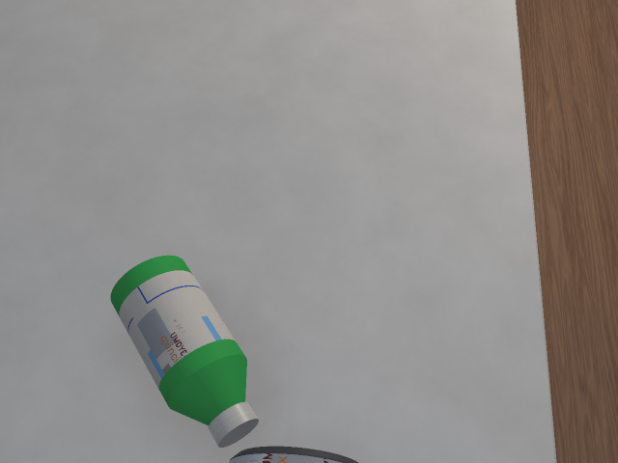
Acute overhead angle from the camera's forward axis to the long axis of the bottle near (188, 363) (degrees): 35
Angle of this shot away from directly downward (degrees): 33
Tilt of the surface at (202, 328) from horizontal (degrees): 25
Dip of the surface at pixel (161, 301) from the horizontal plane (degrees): 2
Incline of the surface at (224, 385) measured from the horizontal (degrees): 37
